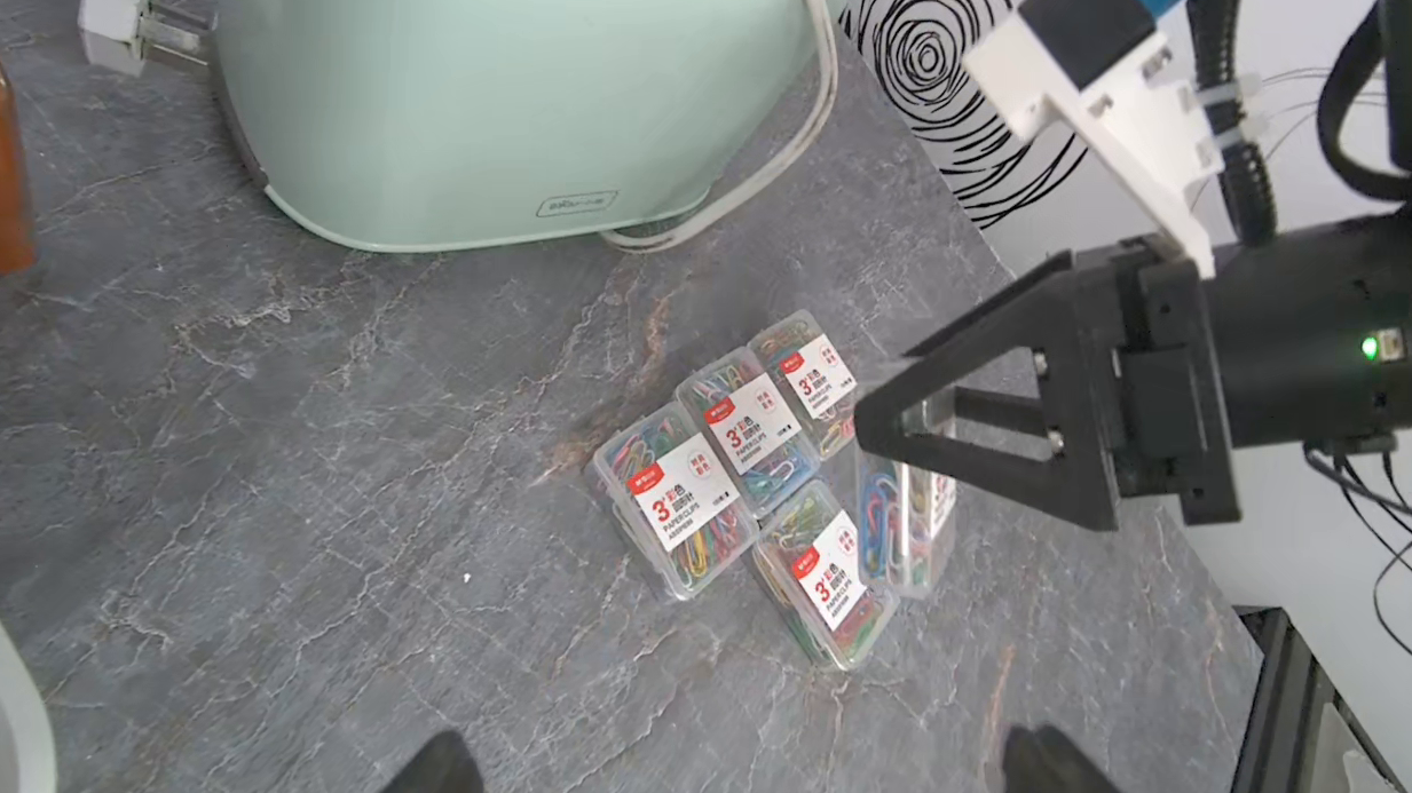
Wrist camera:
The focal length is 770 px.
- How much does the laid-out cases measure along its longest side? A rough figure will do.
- ~0.07 meters.
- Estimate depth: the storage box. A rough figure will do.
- ~0.16 meters.
